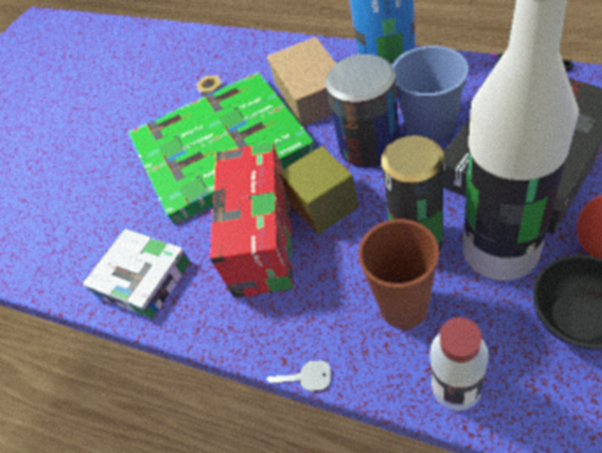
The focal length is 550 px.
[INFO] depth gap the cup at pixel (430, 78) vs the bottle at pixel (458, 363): 246 mm
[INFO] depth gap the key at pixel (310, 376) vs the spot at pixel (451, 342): 111 mm
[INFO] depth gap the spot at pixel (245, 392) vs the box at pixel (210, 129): 811 mm
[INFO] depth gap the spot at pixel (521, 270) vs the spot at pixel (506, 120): 136 mm
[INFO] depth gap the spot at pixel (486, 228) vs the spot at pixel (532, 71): 119 mm
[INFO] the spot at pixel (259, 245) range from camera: 507 mm
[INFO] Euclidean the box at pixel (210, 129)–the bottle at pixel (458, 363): 442 mm
